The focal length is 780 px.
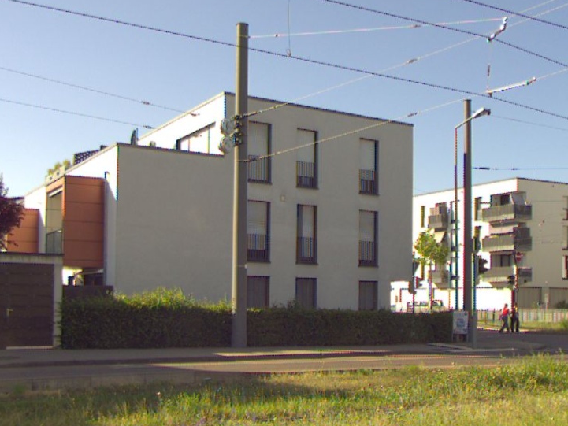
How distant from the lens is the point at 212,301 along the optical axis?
24.5 metres

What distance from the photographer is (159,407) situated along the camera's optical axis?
9533mm

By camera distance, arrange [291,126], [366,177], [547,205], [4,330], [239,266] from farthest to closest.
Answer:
[547,205] > [366,177] > [291,126] > [239,266] > [4,330]

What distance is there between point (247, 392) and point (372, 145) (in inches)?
932

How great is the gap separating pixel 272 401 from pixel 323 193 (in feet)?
71.7

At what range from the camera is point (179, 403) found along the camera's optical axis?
383 inches

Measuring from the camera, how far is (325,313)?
26557 mm

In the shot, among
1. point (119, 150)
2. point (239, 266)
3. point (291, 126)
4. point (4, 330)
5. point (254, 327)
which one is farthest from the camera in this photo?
point (291, 126)

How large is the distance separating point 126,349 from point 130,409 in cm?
1123

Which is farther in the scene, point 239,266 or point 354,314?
point 239,266

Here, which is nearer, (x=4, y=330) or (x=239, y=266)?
(x=4, y=330)

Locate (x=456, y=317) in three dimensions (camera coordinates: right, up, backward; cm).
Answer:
(684, -401, -3097)

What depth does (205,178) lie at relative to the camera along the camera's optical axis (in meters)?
28.8

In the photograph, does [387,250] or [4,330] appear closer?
[4,330]

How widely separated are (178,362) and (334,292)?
1584cm

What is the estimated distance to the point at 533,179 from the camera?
77960 mm

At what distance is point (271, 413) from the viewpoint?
9267mm

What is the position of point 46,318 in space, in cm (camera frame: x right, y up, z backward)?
(-672, -284, -2144)

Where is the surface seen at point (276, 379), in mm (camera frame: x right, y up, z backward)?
(-126, -2747, -13165)

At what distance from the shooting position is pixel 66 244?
26960mm

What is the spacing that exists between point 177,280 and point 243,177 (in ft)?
15.6

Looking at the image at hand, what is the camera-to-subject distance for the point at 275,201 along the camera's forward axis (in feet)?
100

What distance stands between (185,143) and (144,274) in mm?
7354
